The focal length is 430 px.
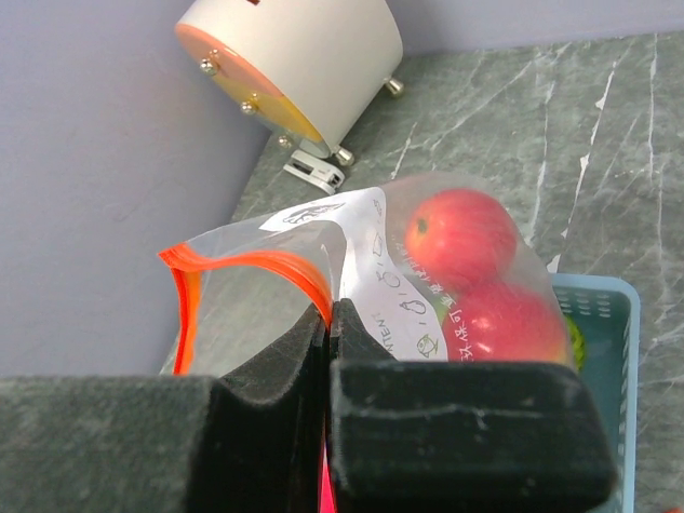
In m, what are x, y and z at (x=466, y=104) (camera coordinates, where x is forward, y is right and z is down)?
(0.545, 0.161, -0.198)

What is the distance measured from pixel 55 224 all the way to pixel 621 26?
71.6 cm

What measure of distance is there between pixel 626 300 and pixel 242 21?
436 mm

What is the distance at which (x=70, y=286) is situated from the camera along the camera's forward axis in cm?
57.5

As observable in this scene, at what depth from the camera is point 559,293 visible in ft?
1.112

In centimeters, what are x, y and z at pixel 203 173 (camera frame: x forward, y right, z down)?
(69.4, -22.5, -13.5)

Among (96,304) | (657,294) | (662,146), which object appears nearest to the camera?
(657,294)

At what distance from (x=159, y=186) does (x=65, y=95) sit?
163 mm

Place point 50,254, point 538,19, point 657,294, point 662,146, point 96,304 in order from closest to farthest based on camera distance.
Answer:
1. point 657,294
2. point 662,146
3. point 538,19
4. point 50,254
5. point 96,304

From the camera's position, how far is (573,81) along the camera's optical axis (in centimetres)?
47.7

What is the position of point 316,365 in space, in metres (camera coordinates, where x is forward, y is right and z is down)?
(0.085, -0.005, 0.022)

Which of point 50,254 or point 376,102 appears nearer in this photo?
point 50,254

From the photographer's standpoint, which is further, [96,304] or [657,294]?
[96,304]

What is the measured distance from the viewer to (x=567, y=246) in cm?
41.5

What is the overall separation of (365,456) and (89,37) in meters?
0.663

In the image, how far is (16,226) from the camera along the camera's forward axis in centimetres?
51.6

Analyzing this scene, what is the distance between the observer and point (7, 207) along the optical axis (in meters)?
0.505

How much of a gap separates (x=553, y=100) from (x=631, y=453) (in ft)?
1.239

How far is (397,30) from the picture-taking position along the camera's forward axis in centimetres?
51.7

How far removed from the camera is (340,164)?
614 mm

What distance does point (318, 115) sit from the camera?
0.493 metres

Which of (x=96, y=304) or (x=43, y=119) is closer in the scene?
(x=43, y=119)

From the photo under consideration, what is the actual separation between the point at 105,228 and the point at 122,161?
96mm
